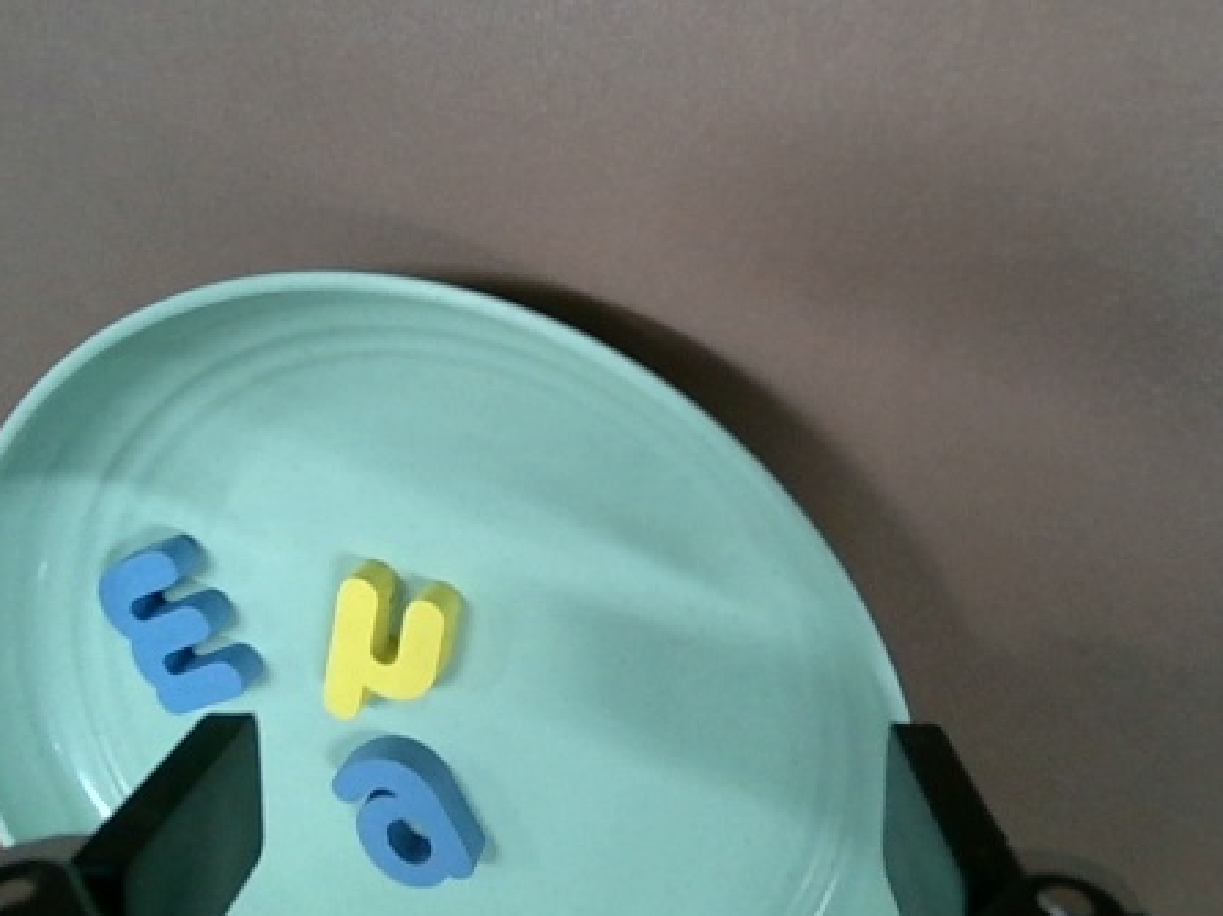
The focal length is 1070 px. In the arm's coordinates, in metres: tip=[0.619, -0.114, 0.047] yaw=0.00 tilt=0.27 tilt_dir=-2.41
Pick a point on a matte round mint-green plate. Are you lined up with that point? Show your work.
Matte round mint-green plate: pixel (662, 711)
Spot straight below the gripper: (636, 630)
Error right in the picture: about 0.005 m
Error up in the picture: about -0.018 m
Picture right, in the arm's axes = (cos(yaw), sin(yaw)) = (cos(0.00), sin(0.00)) = (1.000, 0.000)
Picture up, in the arm's axes = (-sin(yaw), cos(yaw)) = (0.000, 1.000)
Move = error right * picture right + error up * picture up = 0.005 * (1.000, 0.000) + (-0.018) * (0.000, 1.000) = (0.005, -0.018) m
Target = tip + move = (0.619, -0.114) + (0.005, -0.018) = (0.624, -0.132) m
Length of the move = sqrt(0.005^2 + (-0.018)^2) = 0.019 m
Lined up (within 0.02 m)? 0.019 < 0.02, so yes
